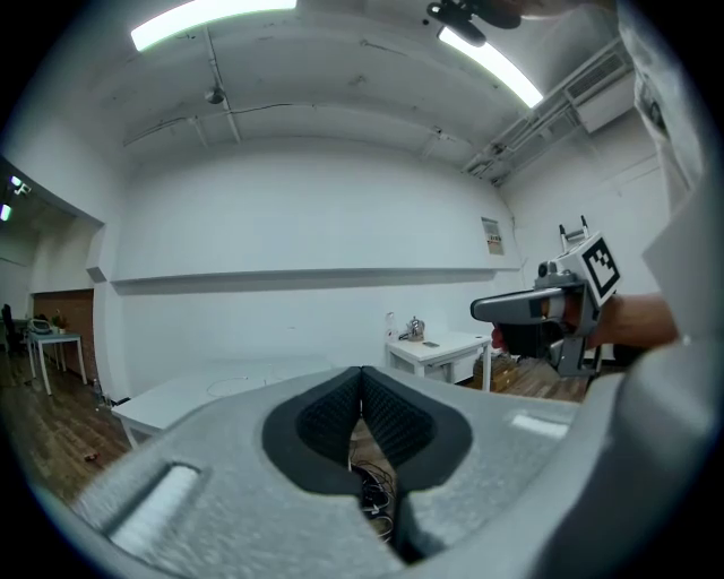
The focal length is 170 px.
What's the z-distance of the spot at pixel (462,326) from the camera? -> Estimated at 191 centimeters.
What's the z-distance of the spot at pixel (417,157) from the camera? -> Estimated at 199 centimeters.
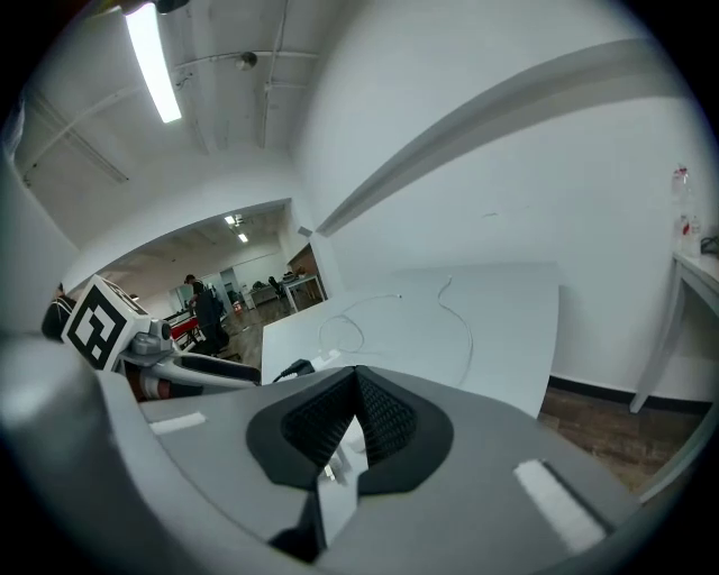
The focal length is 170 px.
What's the z-distance of the spot at pixel (252,307) from the camera? -> Estimated at 516 centimeters.
What's the z-distance of the spot at pixel (382,420) from the camera? -> Estimated at 7 centimeters.
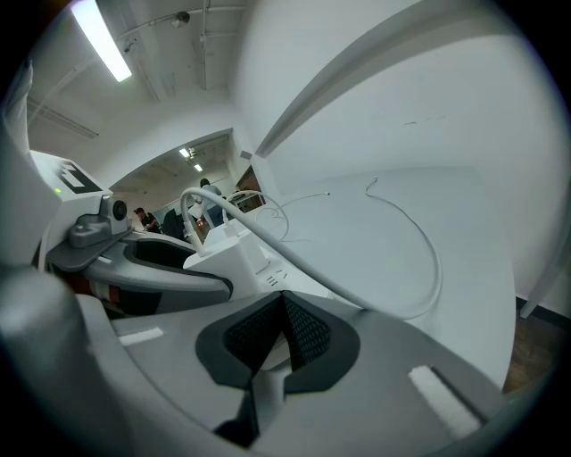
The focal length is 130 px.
What's the z-distance of the spot at pixel (386,173) from the camera? -> Estimated at 58 centimeters.
What's the z-distance of the spot at pixel (268,177) from the camera? -> Estimated at 273 centimeters.
